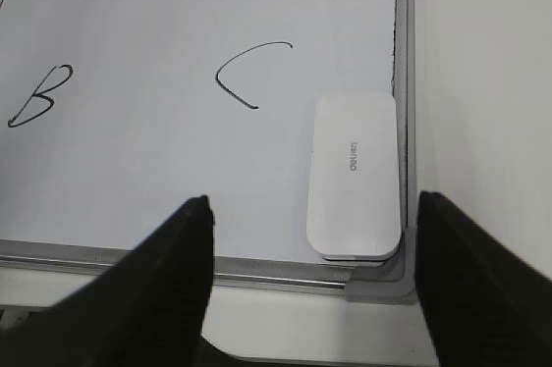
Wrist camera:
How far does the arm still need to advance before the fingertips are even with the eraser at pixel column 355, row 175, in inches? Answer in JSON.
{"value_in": 7.5}
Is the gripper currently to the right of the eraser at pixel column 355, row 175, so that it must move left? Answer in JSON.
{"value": false}
